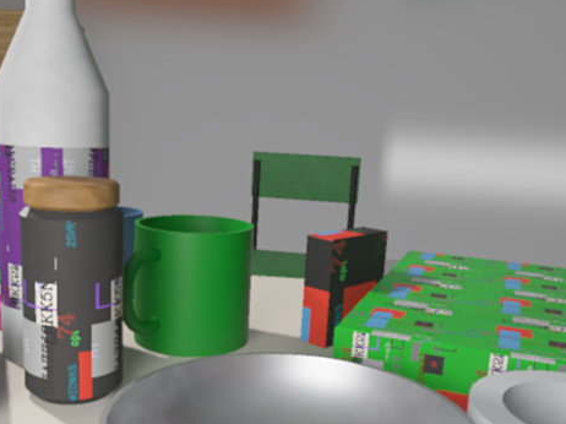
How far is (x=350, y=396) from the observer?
0.359m

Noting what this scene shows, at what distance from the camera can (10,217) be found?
43.1 cm

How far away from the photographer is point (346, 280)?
52.2cm

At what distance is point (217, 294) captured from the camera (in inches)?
18.81

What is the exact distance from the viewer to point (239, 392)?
0.360 metres

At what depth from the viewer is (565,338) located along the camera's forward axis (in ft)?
1.337

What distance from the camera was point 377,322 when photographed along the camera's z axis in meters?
0.417

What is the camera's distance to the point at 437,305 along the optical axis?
0.467m
